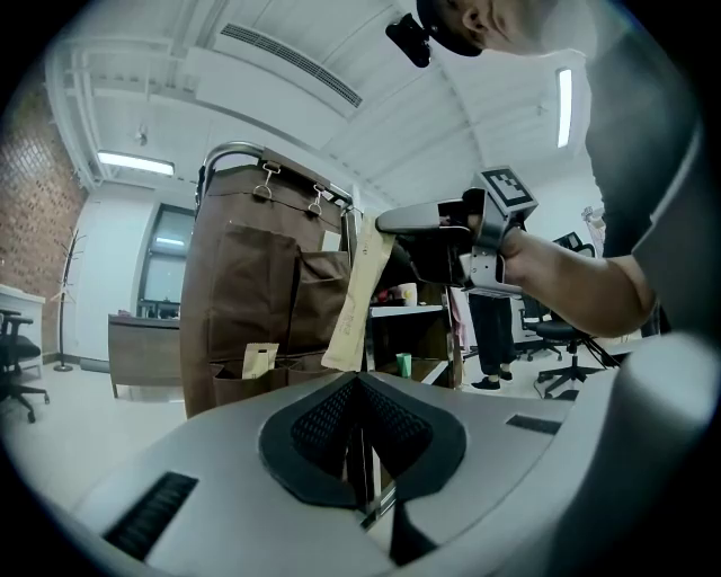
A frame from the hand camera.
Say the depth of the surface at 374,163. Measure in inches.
About 84 inches.

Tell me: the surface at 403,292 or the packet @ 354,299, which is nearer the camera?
The packet @ 354,299.

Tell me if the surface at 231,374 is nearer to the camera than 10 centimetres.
No.

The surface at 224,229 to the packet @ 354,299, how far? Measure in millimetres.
About 198 millimetres.

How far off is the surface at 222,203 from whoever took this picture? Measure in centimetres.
About 20 centimetres.

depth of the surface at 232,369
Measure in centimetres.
About 19 centimetres.

